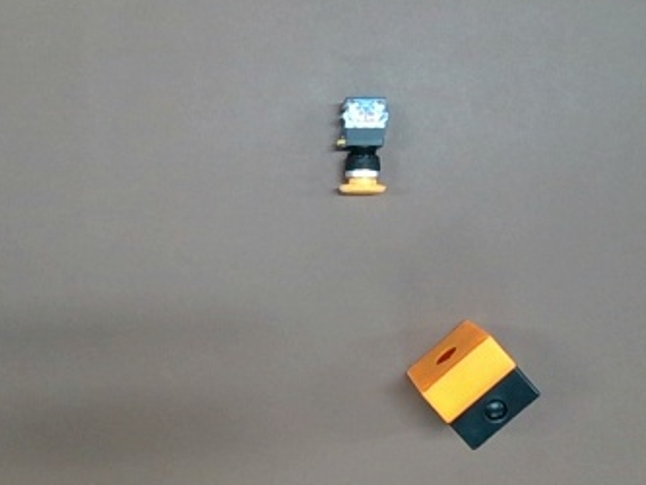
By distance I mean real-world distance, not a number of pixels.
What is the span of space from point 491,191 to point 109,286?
342 millimetres

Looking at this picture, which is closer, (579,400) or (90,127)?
(90,127)

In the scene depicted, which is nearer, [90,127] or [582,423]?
[90,127]

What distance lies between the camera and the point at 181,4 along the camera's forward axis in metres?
0.632

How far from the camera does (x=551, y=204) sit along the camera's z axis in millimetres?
666

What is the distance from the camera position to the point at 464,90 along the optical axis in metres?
0.653

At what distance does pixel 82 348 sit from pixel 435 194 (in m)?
0.337

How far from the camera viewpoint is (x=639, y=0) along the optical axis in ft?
2.155

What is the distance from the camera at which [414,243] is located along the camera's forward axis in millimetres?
661

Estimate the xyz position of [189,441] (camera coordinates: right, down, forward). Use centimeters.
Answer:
(-12.1, 18.0, 66.3)

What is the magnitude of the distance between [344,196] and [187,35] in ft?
0.622

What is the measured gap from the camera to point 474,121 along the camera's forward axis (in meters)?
0.656

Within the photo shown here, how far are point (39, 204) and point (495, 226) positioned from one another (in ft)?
1.298

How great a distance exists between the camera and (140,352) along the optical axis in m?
0.653

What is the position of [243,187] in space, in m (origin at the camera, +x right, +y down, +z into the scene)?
(-0.069, -0.047, 0.648)

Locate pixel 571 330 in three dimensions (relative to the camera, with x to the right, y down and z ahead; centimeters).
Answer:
(21.9, 7.9, 67.7)

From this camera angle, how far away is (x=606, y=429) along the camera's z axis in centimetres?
68.6

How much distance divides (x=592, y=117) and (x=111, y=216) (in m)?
0.421

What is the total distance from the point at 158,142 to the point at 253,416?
0.255 m

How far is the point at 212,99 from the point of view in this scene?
64.0 centimetres
